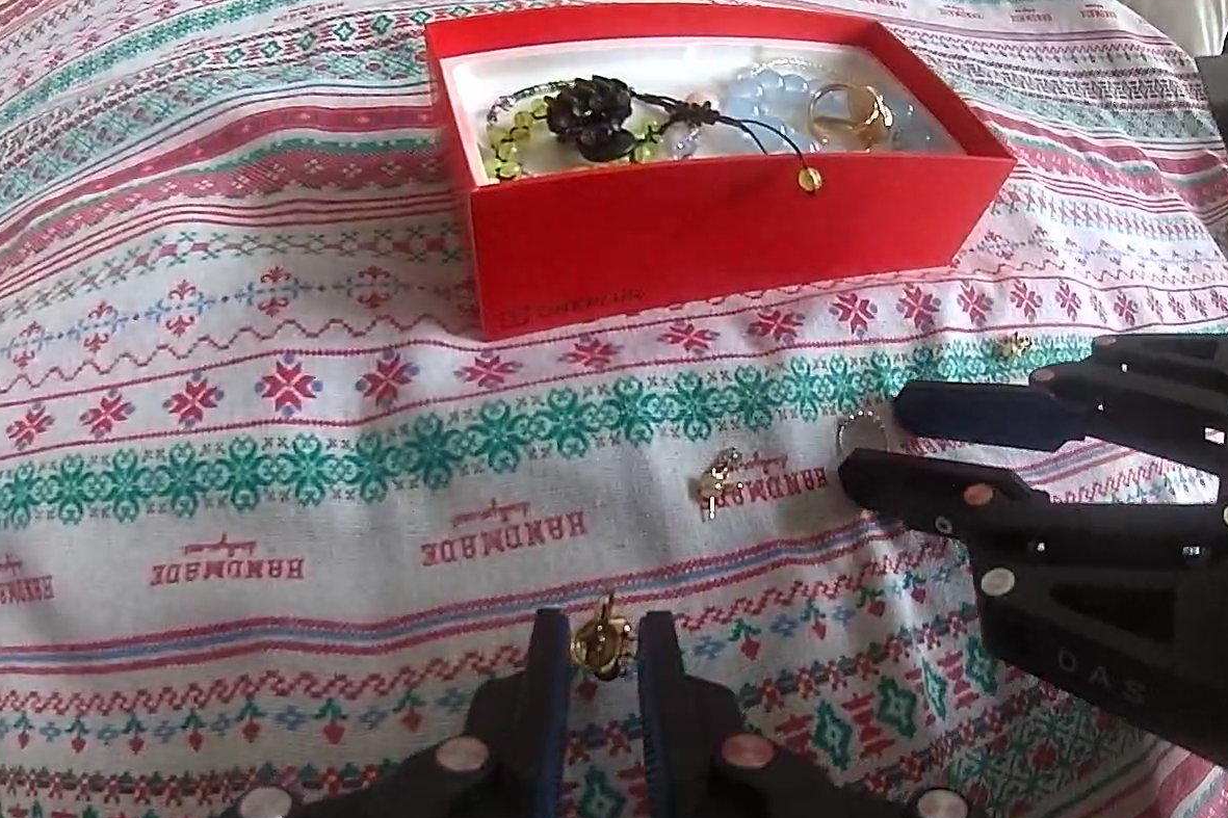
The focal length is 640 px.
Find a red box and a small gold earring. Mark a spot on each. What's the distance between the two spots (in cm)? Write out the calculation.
Red box: at (732, 234), depth ≈ 16.6 cm
Small gold earring: at (602, 644), depth ≈ 12.4 cm
Gap in the image plane ≈ 10.6 cm
Depth gap = 16.6 - 12.4 = 4.2 cm
Distance = √(gap in the image plane² + depth gap²) = √(10.6² + 4.2²) = 11.4 cm
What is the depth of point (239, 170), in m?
0.19
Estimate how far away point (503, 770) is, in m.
0.08
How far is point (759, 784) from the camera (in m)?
0.07
